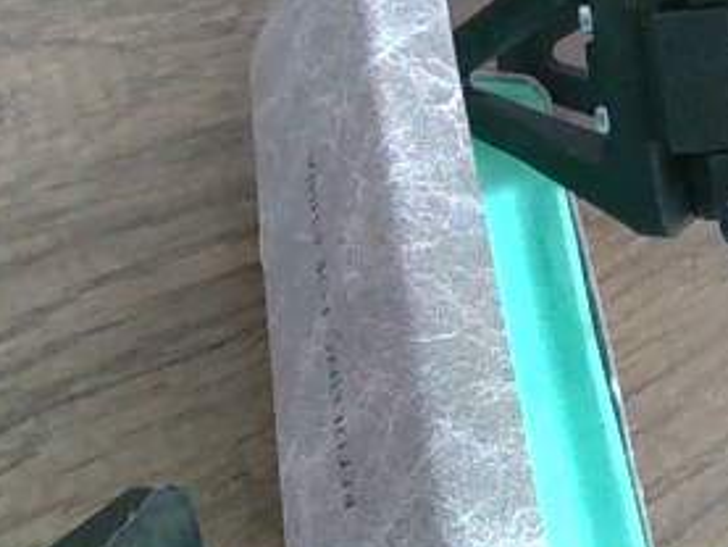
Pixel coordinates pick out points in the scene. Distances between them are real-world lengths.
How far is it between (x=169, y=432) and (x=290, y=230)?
0.054 meters

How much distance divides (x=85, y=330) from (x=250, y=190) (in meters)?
0.051

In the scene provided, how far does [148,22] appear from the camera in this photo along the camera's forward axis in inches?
10.50

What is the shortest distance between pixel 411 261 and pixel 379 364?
0.058ft

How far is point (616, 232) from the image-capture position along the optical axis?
280 mm

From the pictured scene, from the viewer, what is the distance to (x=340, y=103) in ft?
0.637

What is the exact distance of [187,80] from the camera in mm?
264

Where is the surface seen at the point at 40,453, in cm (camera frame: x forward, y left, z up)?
(22.3, 6.5, -3.6)

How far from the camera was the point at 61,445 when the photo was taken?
0.737 ft

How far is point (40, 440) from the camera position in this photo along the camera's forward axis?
8.83 inches

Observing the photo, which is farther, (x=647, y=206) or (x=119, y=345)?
(x=119, y=345)

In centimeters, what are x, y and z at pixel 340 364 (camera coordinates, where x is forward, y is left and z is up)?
(18.6, 0.4, -1.6)

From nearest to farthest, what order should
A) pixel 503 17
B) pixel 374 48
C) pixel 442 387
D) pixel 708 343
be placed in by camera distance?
pixel 442 387 → pixel 374 48 → pixel 503 17 → pixel 708 343

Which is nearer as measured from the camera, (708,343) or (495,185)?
(495,185)

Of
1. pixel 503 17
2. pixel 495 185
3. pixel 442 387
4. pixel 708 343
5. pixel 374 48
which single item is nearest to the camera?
pixel 442 387

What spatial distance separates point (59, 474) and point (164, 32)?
111 mm

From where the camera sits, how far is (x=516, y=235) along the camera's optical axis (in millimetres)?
249

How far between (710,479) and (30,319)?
16.7cm

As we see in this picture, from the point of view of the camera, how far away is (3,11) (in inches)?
10.15

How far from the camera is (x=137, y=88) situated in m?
0.259

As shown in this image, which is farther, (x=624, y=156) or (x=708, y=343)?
(x=708, y=343)

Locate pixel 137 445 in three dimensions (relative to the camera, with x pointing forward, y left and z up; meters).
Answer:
(0.228, 0.046, -0.035)

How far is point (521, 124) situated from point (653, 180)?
1.60 inches
